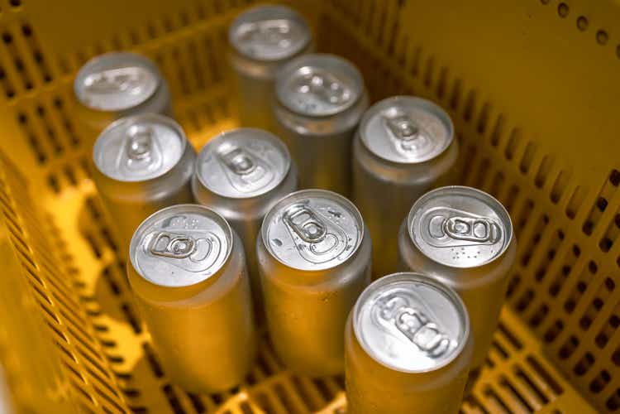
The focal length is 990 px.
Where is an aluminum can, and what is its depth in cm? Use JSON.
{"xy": [463, 252], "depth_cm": 49.7}
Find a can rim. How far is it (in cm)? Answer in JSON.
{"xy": [417, 279], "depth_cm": 48.4}
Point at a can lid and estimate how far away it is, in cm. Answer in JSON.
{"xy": [411, 323], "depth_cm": 47.3}
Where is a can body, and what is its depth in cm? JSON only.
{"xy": [245, 186], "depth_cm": 54.1}
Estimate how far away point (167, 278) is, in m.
0.491
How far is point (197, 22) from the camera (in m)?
0.671
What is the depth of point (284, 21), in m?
0.644
